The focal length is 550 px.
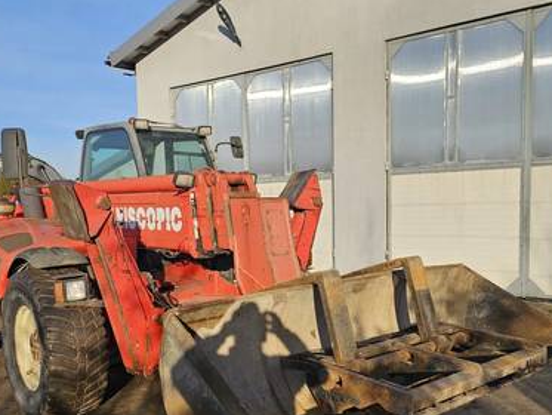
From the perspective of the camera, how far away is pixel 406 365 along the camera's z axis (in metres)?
3.41

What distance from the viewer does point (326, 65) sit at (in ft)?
35.3

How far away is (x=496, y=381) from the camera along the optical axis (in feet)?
10.5

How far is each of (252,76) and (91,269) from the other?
8.42 meters

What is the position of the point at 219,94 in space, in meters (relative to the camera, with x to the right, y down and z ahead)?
(-1.25, -2.47, 12.43)

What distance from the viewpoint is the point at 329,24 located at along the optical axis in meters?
10.6

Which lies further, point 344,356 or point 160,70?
point 160,70

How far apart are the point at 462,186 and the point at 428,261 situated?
137 cm

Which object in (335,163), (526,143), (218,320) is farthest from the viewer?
(335,163)

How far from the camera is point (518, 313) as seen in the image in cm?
411

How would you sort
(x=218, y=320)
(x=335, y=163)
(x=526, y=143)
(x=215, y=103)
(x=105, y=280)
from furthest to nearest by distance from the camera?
(x=215, y=103), (x=335, y=163), (x=526, y=143), (x=105, y=280), (x=218, y=320)

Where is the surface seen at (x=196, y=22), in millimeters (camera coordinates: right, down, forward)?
(-1785, -4055, 12643)

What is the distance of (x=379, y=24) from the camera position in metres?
10.0

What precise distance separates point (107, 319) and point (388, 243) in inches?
267

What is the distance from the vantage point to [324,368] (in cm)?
321

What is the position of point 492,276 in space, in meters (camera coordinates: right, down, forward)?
(3.43, 1.11, 8.84)

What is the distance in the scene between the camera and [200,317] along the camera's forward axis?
3.11 meters

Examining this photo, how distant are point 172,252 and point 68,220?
1.00 m

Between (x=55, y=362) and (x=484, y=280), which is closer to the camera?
(x=55, y=362)

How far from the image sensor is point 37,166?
21.0ft

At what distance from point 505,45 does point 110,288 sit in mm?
7503

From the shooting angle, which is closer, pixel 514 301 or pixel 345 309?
pixel 345 309

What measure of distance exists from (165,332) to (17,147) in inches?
111
